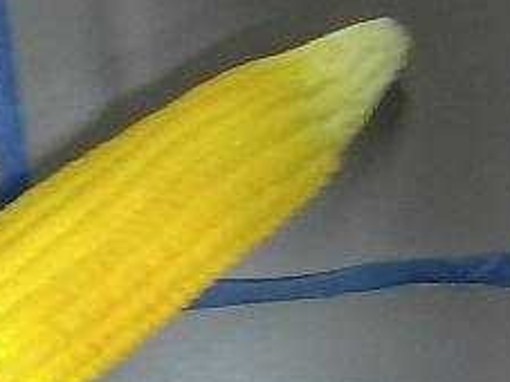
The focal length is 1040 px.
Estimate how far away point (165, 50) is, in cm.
30.0
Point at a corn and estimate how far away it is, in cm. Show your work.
Position in the image: (99, 255)
Endpoints: (45, 180), (157, 329)
Size in pixels = √((157 − 45)² + (329 − 180)²) = 186 px
Real size ≈ 4.9 cm
Depth = focal length × real size ÷ size in pixels = 1040 × 4.9 ÷ 186 = 27.4 cm
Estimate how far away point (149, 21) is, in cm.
29.9
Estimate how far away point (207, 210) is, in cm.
26.3
